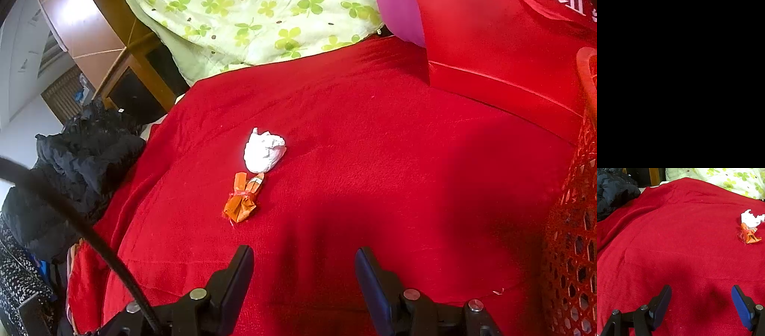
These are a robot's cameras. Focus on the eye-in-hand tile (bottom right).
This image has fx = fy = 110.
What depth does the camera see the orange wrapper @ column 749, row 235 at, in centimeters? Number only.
20.8
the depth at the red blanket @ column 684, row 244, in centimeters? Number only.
24.5
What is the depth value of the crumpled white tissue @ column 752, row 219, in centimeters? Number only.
23.8
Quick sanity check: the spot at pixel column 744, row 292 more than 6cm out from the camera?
Yes.
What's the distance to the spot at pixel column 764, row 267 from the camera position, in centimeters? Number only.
16.3
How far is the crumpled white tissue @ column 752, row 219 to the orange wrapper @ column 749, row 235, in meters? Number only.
0.072
